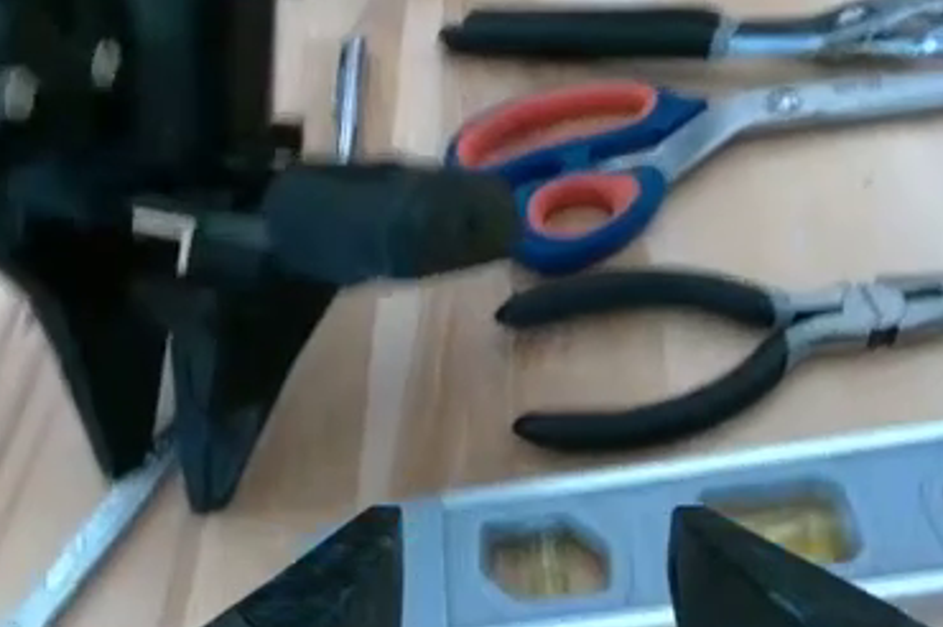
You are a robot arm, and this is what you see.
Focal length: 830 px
Tracing a straight line with your finger from the black-handled pliers at (862,314) toward the scissors at (592,146), do you move right or left?
[a] right
[b] left
b

If air were blown at the black-handled pliers at (862,314) from the photo's middle outward, which way would the black-handled pliers at (862,314) be pushed, right or left?
[a] right
[b] left
a

